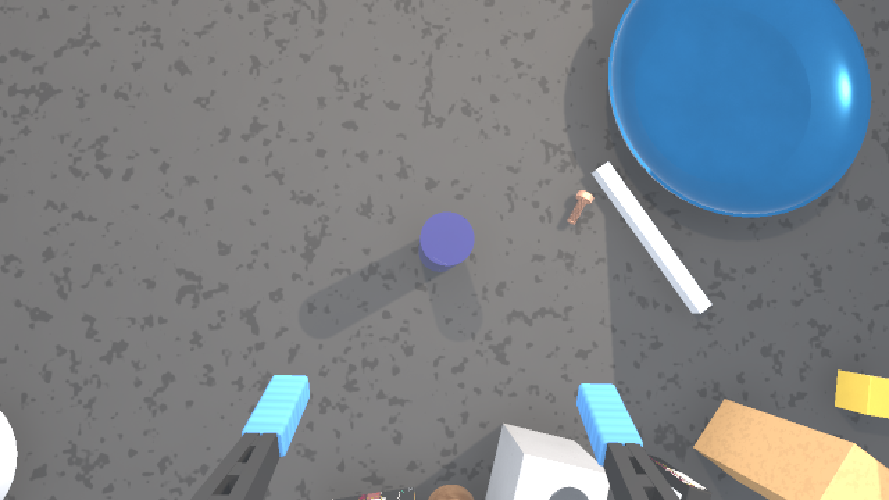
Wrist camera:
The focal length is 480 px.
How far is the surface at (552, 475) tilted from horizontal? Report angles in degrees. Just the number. 0
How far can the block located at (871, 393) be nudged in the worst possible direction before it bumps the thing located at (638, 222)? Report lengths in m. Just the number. 0.106
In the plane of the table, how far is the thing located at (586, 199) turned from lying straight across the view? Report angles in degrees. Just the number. 60
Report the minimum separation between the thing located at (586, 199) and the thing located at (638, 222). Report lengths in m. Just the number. 0.012
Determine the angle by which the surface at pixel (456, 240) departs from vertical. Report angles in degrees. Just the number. 90
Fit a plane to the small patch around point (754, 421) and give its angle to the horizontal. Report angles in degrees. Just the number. 90
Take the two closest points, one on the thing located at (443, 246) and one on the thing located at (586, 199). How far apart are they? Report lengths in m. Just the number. 0.076
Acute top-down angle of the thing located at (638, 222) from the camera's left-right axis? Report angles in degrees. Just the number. 55
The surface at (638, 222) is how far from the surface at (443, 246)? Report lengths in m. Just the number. 0.154
